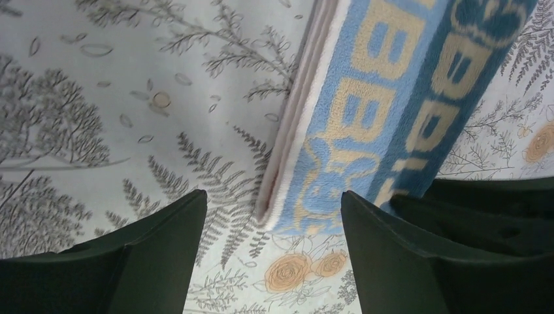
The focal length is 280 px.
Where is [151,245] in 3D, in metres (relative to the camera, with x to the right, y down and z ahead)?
(-0.039, 0.027, 0.087)

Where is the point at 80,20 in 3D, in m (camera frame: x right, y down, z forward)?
(-0.079, -0.055, 0.111)

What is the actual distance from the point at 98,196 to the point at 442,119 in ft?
0.690

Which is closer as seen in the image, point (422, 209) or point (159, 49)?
point (159, 49)

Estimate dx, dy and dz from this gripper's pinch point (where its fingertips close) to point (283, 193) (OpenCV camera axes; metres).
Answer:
(0.006, 0.000, 0.014)

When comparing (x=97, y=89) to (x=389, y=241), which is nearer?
(x=389, y=241)

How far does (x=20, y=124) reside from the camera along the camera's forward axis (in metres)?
0.117

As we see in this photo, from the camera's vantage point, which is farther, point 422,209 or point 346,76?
point 422,209

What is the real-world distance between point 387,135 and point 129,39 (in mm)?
148

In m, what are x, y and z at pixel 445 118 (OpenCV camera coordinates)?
(0.111, -0.028, 0.186)

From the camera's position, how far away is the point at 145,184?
14.9cm

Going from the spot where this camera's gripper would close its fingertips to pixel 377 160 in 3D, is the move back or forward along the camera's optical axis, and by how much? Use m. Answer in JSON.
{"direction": "forward", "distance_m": 0.031}

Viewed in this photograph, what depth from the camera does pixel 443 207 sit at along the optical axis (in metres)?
0.181

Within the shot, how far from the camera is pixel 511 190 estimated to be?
0.569ft

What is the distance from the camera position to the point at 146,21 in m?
0.119

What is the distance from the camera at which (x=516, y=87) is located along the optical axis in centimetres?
23.4

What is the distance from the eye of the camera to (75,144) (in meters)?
0.128

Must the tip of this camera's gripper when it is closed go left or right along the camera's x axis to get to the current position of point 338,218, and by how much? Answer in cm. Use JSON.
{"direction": "right", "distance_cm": 4.5}

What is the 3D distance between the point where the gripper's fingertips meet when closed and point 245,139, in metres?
0.037

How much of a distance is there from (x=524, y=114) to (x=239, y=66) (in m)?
0.270

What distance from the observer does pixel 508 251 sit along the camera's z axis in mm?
140

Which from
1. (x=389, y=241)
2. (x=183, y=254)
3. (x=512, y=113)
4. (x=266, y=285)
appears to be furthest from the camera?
(x=512, y=113)

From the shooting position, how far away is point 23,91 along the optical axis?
0.372 ft

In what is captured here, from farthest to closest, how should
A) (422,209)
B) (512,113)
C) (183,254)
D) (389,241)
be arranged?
(512,113)
(422,209)
(183,254)
(389,241)

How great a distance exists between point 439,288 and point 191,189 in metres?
0.131

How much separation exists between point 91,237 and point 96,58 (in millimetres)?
93

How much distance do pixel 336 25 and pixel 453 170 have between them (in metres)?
0.187
